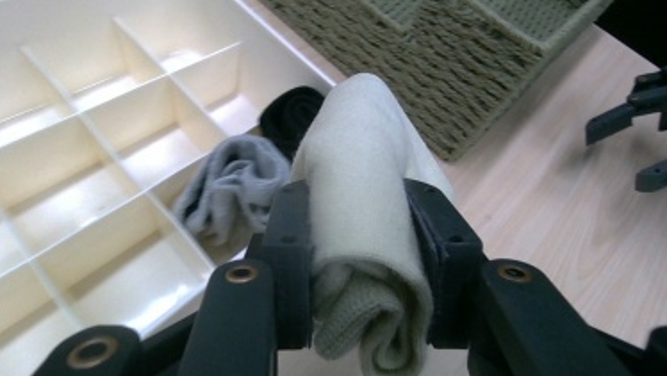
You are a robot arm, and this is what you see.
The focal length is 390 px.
Question: Not the pixel distance, the real one: how far is the spot at <65, 159> from the spot at <427, 11>? (in centimetres) A rough figure will do.
Answer: 25

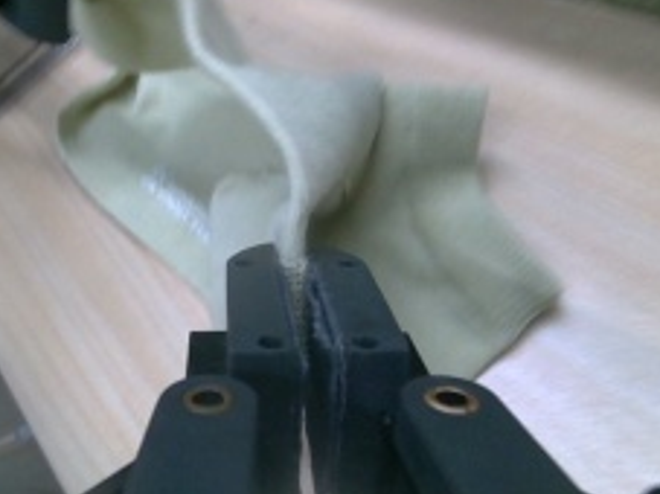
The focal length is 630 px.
Question: Not the pixel distance, the real one: how far is the spot at <550, 268> from the spot at <457, 146>? (in centimetres) A rough figure will do.
Answer: 4

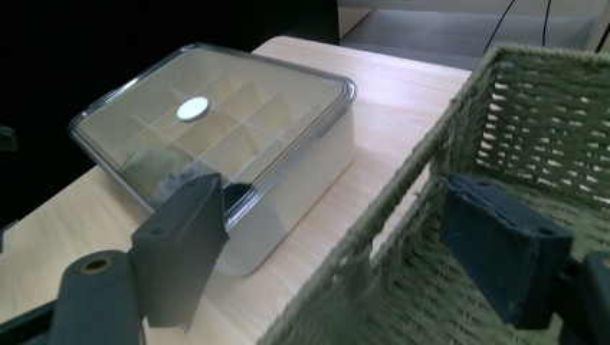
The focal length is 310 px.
Question: Not the pixel distance, the real one: how far is the spot at <586, 150> from the spot at <579, 193>? (in centimetres) A rough figure will do.
Answer: 4

